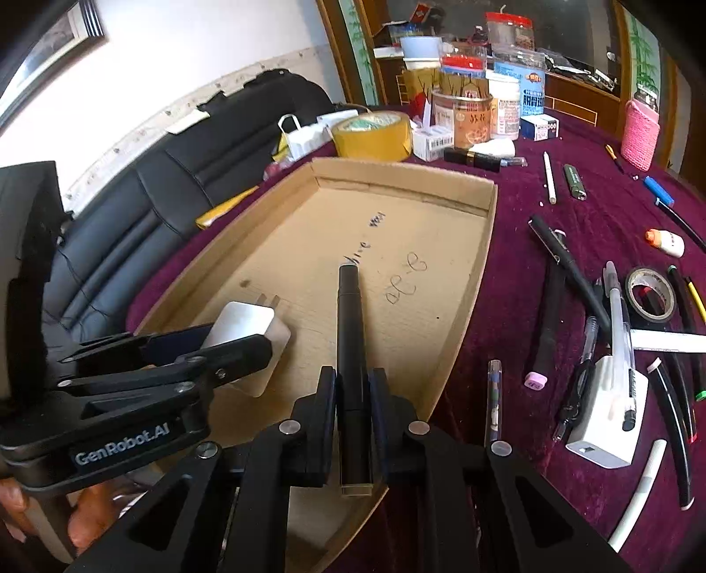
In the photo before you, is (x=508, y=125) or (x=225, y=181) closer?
(x=508, y=125)

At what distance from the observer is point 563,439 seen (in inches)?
4.15

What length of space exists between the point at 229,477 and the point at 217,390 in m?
0.123

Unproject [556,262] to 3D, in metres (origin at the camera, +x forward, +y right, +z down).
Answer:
(0.162, 0.159, -0.032)

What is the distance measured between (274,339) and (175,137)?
1.144 metres

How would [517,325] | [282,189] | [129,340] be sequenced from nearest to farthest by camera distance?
[129,340], [517,325], [282,189]

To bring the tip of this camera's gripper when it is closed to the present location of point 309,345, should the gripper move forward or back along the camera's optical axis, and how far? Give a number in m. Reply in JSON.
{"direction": "forward", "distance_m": 0.048}

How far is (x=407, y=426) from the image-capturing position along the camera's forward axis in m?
0.079

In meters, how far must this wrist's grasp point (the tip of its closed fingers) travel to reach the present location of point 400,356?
0.044

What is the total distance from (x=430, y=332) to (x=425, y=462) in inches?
4.29

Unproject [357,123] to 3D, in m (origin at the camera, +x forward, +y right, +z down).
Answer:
(0.334, 0.013, -0.266)

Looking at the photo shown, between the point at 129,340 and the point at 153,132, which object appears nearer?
the point at 129,340

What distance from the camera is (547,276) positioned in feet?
0.551

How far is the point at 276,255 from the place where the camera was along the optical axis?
0.243m

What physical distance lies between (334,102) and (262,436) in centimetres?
190.0

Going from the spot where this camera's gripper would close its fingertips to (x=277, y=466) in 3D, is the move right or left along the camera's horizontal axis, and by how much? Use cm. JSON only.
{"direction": "left", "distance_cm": 2.0}

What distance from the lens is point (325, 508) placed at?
11.4 cm

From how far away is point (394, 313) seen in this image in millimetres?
180

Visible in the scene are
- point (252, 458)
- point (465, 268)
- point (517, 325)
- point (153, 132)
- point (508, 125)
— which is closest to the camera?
point (252, 458)

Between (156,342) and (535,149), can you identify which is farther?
(535,149)

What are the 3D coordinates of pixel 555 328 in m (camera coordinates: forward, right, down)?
(0.137, 0.134, 0.016)

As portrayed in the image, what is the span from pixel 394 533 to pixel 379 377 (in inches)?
3.54

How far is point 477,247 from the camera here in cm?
20.2

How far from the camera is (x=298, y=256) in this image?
0.234 m

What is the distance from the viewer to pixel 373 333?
0.571 ft

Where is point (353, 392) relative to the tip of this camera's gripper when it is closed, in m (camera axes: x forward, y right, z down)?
(-0.014, 0.001, 0.003)

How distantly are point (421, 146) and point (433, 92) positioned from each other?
0.087m
